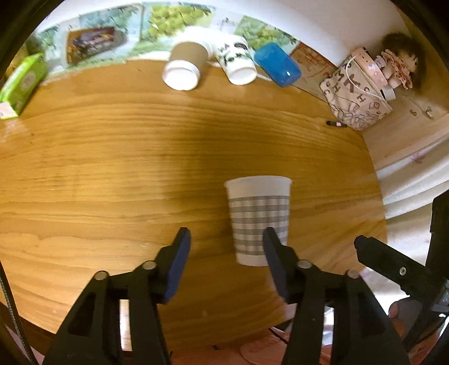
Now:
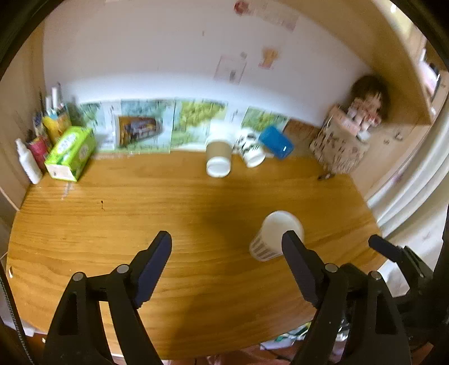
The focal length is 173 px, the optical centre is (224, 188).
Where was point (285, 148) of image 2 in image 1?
[288, 74]
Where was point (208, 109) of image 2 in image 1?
[187, 14]
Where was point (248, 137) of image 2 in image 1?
[236, 45]
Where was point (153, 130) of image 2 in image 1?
[109, 40]
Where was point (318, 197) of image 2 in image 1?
[324, 146]
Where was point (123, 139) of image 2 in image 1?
[70, 55]
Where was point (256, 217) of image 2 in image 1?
[226, 153]
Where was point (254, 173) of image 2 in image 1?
[238, 94]
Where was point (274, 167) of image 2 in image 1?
[269, 93]
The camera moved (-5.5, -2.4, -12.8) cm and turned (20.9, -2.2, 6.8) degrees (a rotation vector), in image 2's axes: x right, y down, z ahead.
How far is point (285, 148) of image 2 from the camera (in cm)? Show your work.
Match in image 1: (288, 74)
Lens distortion: too large to triangulate
Estimated depth ≈ 48.8 cm
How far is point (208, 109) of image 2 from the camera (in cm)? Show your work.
Match in image 1: (187, 14)
Lens distortion: too large to triangulate
Estimated depth ≈ 44.9 cm
